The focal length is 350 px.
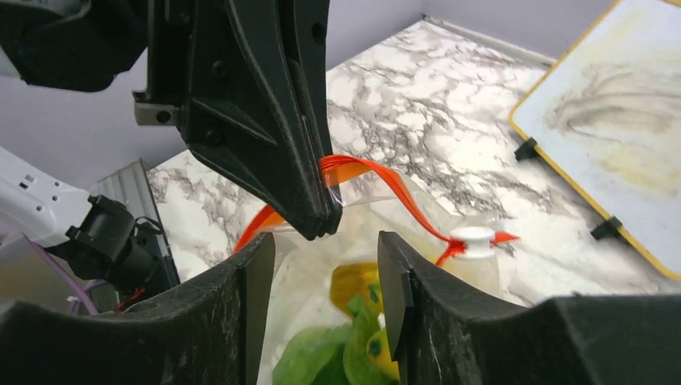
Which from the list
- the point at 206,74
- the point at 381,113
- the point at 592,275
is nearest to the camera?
the point at 206,74

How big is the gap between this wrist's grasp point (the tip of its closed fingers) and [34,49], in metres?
0.218

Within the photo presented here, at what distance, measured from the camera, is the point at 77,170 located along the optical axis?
662 mm

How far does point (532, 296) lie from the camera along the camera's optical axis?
1.262 ft

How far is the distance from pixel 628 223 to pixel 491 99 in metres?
0.301

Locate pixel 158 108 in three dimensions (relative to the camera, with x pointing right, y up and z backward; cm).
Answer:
(-8.1, 3.8, -15.2)

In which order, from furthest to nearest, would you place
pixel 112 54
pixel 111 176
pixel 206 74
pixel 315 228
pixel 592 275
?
pixel 111 176 → pixel 592 275 → pixel 112 54 → pixel 206 74 → pixel 315 228

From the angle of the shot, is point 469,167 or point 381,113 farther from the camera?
point 381,113

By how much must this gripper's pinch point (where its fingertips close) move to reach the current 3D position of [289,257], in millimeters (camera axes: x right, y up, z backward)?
(-68, -69, -335)

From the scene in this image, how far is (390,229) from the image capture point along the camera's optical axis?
477 millimetres

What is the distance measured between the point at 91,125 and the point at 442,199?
63.1cm

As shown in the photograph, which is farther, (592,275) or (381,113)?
(381,113)

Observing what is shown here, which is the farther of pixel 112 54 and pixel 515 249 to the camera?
pixel 515 249

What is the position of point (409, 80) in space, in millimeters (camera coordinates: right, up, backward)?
(130, 225, -682)

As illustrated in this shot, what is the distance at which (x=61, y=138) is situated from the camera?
2.016ft

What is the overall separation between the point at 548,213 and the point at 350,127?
0.346m

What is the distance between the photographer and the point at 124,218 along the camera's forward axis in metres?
0.450

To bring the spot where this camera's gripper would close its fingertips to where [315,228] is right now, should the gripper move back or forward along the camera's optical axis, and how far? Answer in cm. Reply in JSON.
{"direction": "back", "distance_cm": 2.6}

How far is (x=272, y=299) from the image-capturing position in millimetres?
450

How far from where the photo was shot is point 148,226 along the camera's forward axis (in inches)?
22.19

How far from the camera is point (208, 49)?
13.9 centimetres

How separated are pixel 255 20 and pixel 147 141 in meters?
0.685

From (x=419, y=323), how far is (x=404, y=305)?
0.54 inches

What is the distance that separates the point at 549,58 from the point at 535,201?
1.128ft

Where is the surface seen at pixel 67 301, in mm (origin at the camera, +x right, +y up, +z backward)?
(-418, -162, -520)

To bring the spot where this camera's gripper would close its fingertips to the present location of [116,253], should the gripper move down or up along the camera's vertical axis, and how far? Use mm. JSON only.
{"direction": "down", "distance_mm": 55}

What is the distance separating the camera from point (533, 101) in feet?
1.628
